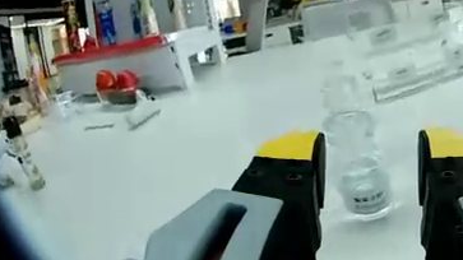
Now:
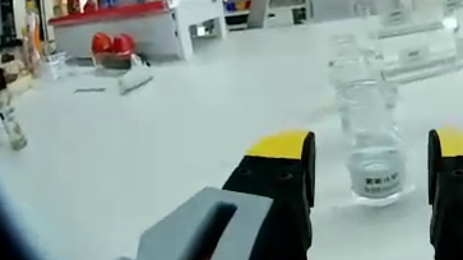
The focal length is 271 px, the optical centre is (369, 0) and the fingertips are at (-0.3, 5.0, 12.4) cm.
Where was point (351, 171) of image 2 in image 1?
[341, 191]
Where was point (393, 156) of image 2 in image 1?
[378, 176]
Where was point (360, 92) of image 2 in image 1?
[339, 125]
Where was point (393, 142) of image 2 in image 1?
[376, 164]
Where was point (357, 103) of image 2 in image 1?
[338, 135]
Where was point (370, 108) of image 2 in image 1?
[351, 138]
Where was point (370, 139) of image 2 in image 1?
[355, 163]
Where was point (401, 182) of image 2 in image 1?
[386, 200]
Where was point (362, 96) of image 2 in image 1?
[342, 129]
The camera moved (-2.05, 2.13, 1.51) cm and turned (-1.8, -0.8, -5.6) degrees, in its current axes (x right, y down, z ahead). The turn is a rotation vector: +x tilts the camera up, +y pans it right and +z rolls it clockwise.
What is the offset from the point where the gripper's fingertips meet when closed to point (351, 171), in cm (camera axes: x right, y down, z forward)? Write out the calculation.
Same point in image 1: (341, 191)
Lens distortion: too large to triangulate
Depth ≈ 15.6 cm
Right of the camera ≈ -1.2 cm
Down from the camera ≈ 11.5 cm
Offset = (right, down, depth) - fingertips = (-1.2, 11.5, 15.6) - (-0.3, 5.0, 12.4) = (-0.9, 6.5, 3.2) cm
Between the fingers? no
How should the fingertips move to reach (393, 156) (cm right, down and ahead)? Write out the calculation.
Same point in image 1: (378, 176)
Lens distortion: too large to triangulate
Depth ≈ 15.7 cm
Right of the camera ≈ 1.6 cm
Down from the camera ≈ 10.3 cm
Offset = (right, down, depth) - fingertips = (1.6, 10.3, 15.7) - (-0.3, 5.0, 12.4) = (1.9, 5.3, 3.3) cm
Between the fingers? no
